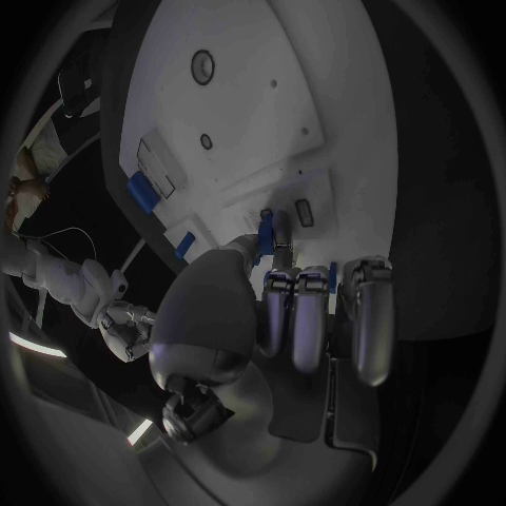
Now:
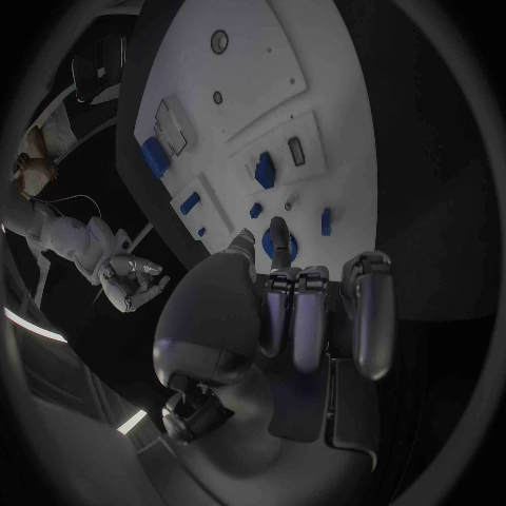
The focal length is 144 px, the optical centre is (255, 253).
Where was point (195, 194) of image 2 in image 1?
[190, 234]
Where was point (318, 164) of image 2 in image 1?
[329, 229]
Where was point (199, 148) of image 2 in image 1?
[190, 190]
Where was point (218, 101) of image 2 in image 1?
[207, 146]
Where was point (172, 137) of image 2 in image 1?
[158, 178]
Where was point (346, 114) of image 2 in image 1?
[367, 175]
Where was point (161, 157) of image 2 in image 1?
[150, 193]
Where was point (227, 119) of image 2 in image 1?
[219, 168]
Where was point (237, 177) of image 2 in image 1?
[235, 227]
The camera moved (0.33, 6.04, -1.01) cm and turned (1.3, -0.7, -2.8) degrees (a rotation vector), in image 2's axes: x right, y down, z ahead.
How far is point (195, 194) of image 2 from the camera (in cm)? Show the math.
Match in image 1: (190, 234)
Lens distortion: too large to triangulate
Depth by eye ≈ 23.2 cm
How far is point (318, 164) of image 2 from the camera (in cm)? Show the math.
Match in image 1: (329, 229)
Lens distortion: too large to triangulate
Depth by eye ≈ 12.6 cm
